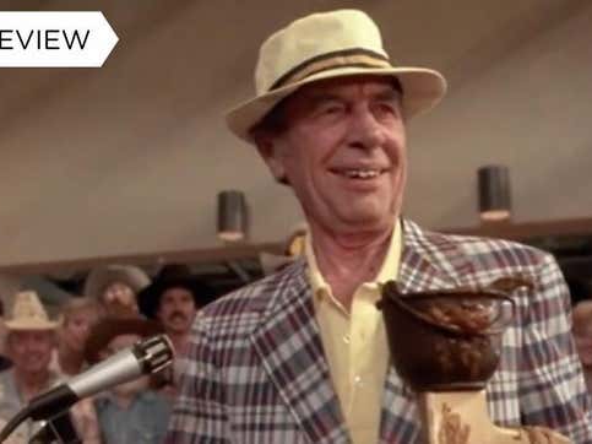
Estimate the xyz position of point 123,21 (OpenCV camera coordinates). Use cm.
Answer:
(-89, -104, 754)

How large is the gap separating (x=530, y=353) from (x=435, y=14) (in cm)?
574

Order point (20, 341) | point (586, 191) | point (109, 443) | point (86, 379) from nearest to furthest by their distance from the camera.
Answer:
point (86, 379) < point (109, 443) < point (20, 341) < point (586, 191)

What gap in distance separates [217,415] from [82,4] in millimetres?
6107

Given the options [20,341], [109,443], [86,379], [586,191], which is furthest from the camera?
[586,191]

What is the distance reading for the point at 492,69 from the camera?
6954 mm

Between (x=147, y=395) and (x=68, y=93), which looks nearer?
(x=147, y=395)

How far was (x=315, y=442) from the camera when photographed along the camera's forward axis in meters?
1.46

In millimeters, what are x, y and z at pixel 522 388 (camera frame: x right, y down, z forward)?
(220, 161, 1420)

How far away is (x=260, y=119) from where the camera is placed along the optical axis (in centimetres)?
164

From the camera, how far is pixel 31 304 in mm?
4802

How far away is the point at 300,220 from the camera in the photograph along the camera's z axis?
6915mm

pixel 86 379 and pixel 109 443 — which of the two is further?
pixel 109 443

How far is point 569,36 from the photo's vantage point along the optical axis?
685cm

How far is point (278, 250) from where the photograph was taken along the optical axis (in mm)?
7062

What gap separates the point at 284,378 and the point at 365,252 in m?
0.16

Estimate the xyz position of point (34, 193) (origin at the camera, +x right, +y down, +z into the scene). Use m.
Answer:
(-1.38, -0.15, 7.67)

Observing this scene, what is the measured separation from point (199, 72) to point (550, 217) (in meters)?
1.94

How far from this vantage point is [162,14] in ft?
24.7

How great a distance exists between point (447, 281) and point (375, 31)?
30 centimetres

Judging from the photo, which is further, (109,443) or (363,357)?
(109,443)

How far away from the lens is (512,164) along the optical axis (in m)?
6.81

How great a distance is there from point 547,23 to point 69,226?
2.63 meters
